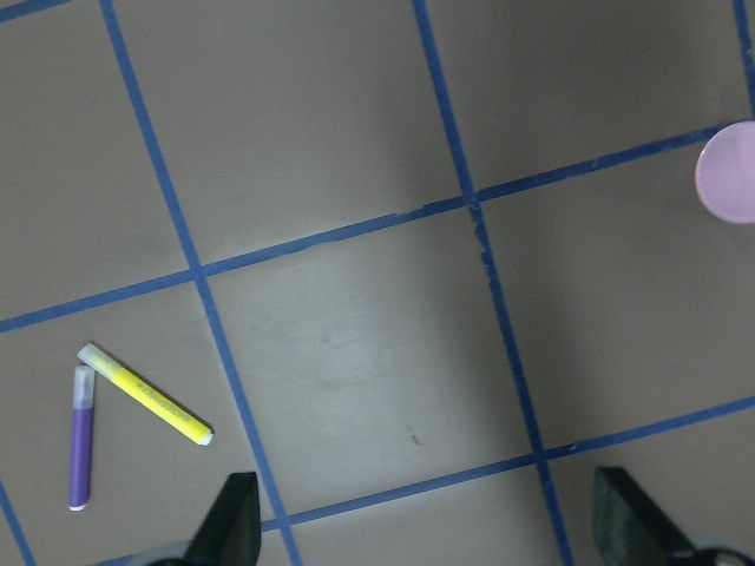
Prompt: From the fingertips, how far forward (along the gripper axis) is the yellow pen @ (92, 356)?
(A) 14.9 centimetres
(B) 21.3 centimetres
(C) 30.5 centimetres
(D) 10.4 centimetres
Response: (C) 30.5 centimetres

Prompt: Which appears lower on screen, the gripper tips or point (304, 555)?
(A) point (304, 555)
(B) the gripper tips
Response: (A) point (304, 555)

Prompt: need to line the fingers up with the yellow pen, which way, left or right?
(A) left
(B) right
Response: (A) left

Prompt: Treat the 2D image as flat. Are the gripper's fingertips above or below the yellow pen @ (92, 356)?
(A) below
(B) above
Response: (A) below

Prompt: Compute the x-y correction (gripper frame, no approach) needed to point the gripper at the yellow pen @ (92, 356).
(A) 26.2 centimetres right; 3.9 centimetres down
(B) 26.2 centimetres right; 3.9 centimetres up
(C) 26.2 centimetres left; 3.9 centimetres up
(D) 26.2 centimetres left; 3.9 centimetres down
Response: (D) 26.2 centimetres left; 3.9 centimetres down

